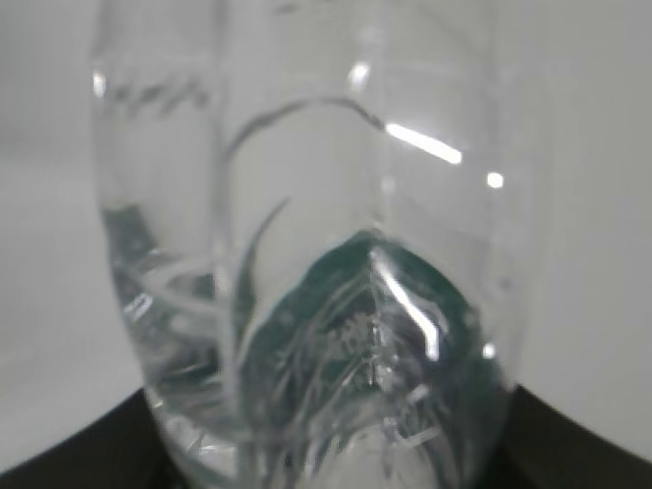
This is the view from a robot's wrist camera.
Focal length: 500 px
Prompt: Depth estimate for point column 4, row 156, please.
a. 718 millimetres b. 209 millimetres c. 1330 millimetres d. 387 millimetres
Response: b.

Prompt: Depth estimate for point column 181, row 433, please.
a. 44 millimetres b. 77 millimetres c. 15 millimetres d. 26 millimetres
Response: b.

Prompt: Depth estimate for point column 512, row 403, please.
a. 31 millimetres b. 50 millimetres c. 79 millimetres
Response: c.

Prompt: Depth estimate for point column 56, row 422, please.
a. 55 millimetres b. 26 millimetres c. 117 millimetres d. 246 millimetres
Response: d.

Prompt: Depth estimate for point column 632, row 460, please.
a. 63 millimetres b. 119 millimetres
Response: a.

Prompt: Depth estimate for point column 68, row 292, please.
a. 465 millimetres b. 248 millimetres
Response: b.

